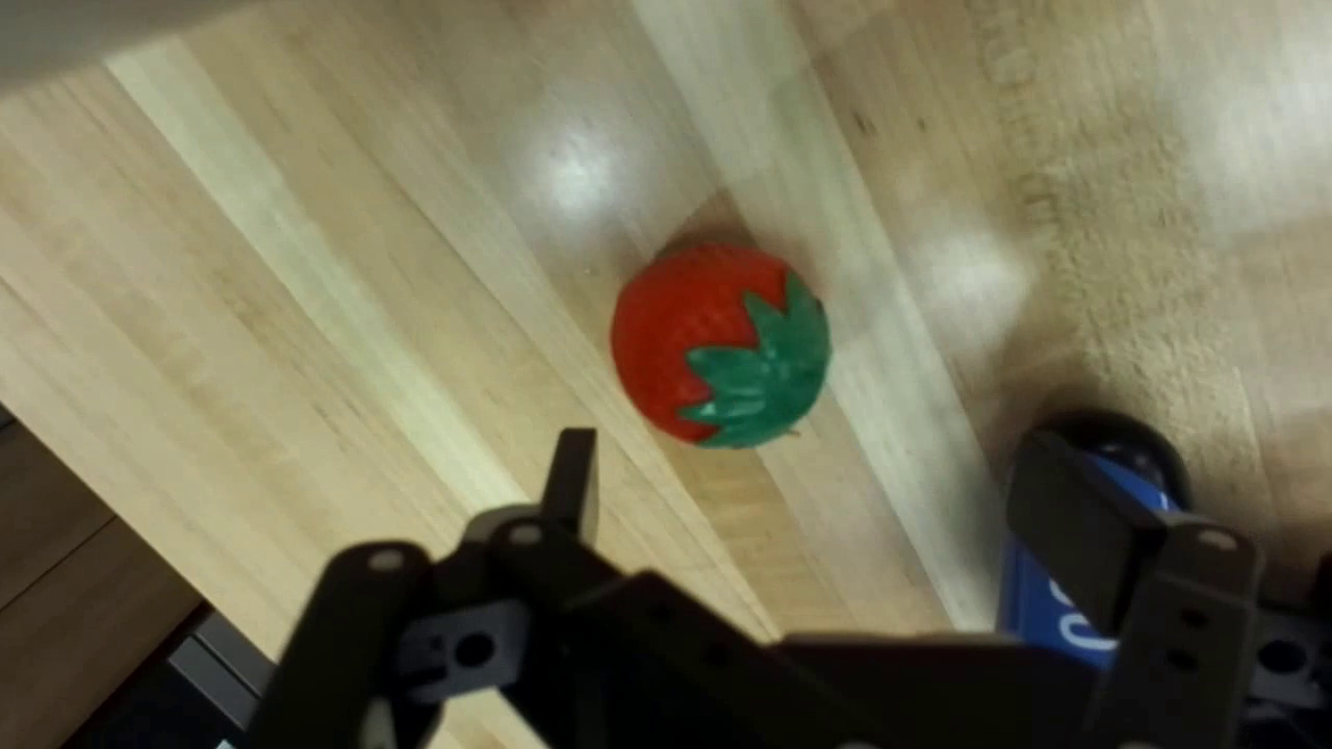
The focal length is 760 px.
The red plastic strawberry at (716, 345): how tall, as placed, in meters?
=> Its top is 0.036 metres up.
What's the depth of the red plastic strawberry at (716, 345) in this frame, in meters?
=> Depth: 0.151 metres.
